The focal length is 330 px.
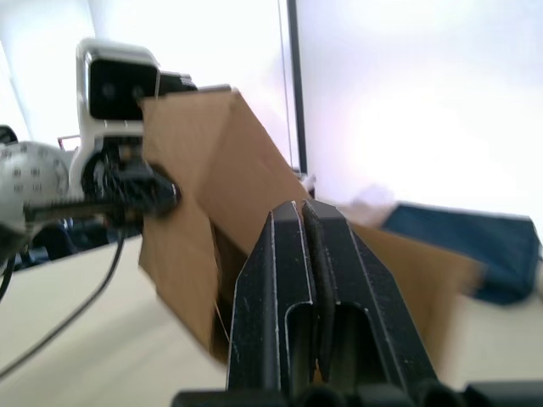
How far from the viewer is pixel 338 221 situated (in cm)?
7.7

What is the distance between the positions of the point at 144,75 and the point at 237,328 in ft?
0.62

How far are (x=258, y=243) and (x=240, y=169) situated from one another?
42 mm

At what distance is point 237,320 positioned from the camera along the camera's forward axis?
0.198 feet

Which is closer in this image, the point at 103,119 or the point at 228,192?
the point at 228,192

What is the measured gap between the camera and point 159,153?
0.17 m

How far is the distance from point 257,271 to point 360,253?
0.02 meters

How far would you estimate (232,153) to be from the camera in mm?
113

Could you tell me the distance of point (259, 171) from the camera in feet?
0.37

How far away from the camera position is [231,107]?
0.359 ft

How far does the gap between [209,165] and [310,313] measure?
69 mm

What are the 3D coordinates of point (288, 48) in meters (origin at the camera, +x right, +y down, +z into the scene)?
(0.044, -0.419, 0.910)

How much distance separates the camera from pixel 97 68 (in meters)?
0.18

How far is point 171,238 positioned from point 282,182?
67mm

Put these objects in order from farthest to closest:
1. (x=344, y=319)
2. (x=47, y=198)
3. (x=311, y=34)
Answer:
1. (x=311, y=34)
2. (x=47, y=198)
3. (x=344, y=319)

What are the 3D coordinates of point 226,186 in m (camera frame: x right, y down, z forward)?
(-0.015, -0.005, 0.113)

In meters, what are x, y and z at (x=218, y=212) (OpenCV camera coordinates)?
(-0.018, 0.004, 0.115)

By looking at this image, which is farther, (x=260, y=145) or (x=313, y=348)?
(x=260, y=145)

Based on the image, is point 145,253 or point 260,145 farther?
point 145,253

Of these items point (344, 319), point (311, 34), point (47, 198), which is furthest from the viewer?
point (311, 34)

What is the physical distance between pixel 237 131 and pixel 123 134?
12.7 centimetres

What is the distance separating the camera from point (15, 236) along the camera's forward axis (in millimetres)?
249

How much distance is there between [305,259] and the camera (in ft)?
0.22
